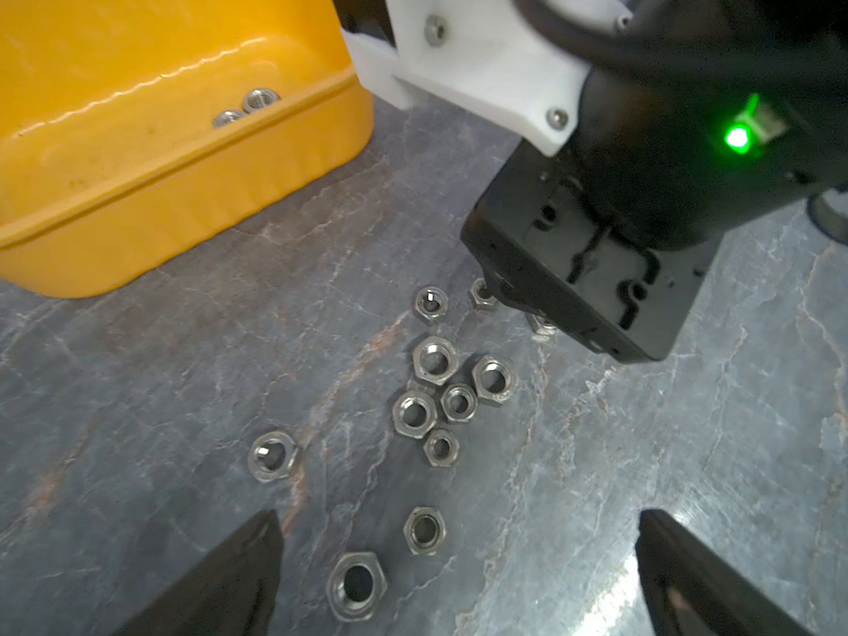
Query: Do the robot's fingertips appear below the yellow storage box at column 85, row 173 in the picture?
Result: Yes
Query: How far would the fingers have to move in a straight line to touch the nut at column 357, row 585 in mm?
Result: Around 103 mm
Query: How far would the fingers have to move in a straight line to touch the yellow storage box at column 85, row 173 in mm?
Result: Around 306 mm
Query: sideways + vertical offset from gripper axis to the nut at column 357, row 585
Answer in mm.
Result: 44 mm left and 87 mm down
